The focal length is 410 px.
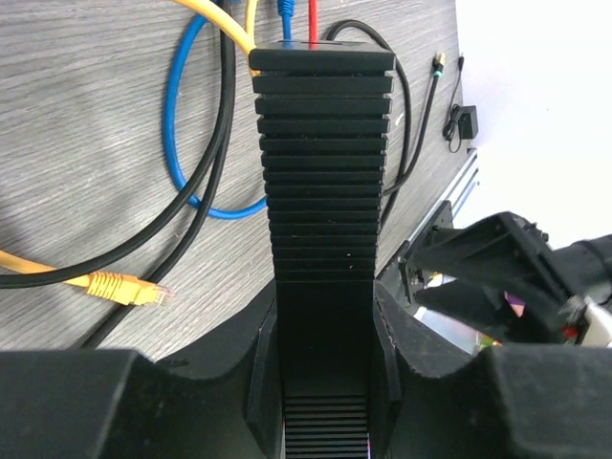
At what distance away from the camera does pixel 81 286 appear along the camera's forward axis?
20.9 centimetres

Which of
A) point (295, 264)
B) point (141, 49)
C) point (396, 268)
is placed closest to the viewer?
point (295, 264)

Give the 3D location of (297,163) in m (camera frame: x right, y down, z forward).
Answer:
(-0.001, -0.014, 0.085)

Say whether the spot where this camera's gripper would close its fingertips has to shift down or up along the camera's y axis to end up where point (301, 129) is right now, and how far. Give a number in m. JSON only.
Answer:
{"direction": "up", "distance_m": 0.038}

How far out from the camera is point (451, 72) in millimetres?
665

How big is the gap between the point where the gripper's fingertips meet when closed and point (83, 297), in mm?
137

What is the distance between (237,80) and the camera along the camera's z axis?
290 millimetres

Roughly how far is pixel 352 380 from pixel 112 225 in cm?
17.1

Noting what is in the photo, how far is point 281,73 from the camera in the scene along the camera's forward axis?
80 millimetres

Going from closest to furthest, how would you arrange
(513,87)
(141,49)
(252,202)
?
1. (141,49)
2. (252,202)
3. (513,87)

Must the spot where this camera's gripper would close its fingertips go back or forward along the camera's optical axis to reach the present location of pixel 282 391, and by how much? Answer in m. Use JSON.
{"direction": "back", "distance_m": 0.041}

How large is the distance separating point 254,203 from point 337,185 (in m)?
0.229

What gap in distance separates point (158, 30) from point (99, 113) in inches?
2.47

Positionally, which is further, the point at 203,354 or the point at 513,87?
the point at 513,87

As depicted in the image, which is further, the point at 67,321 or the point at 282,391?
the point at 67,321

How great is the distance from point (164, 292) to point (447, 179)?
55.1 cm

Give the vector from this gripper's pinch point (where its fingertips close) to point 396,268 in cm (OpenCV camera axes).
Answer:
(11.0, 3.1, 37.5)

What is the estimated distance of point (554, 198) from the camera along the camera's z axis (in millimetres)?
753

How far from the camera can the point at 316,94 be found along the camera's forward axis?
0.261 feet

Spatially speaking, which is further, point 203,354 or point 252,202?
point 252,202

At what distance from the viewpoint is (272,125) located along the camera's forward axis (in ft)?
0.270

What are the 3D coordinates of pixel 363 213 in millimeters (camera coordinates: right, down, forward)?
(13, -3, 89)

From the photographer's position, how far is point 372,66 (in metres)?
0.077

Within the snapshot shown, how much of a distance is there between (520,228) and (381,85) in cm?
27.9

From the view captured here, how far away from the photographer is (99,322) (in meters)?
0.223

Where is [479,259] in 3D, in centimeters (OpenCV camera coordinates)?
(13.6, 2.4, 31.5)

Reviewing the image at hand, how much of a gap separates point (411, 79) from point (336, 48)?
49.9cm
